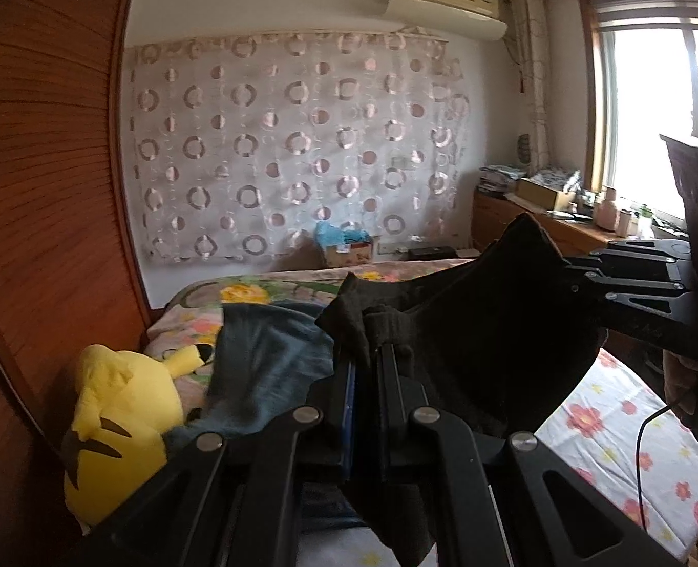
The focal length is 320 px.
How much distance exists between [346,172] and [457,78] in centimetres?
105.0

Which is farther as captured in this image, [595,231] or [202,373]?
[595,231]

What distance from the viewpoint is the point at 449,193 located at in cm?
207.5

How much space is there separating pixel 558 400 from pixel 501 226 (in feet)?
6.632

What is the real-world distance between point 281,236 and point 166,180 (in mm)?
853

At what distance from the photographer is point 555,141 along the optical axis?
1673 mm

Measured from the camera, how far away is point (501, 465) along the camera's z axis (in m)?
0.060

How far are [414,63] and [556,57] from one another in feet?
3.430

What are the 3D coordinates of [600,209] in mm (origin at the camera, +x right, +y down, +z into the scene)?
(1412, -409, 1323)

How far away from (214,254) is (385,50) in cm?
172.3

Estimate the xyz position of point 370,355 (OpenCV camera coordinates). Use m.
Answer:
(0.008, 0.026, 0.113)

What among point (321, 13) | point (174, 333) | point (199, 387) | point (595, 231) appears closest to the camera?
point (199, 387)

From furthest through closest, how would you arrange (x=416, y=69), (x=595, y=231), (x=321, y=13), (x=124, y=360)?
(x=416, y=69), (x=321, y=13), (x=595, y=231), (x=124, y=360)

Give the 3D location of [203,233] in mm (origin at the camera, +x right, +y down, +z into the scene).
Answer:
(-942, -310, 1858)

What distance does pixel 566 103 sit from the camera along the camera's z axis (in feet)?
4.841

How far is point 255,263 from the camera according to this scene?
2.024 m

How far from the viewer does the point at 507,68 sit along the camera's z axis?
1.761 m

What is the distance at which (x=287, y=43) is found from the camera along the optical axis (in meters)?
1.463

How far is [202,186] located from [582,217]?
2294mm

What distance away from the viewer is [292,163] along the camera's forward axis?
181.1 cm

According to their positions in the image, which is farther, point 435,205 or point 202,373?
point 435,205

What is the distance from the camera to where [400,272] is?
1424 millimetres

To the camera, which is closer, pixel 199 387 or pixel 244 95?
pixel 199 387
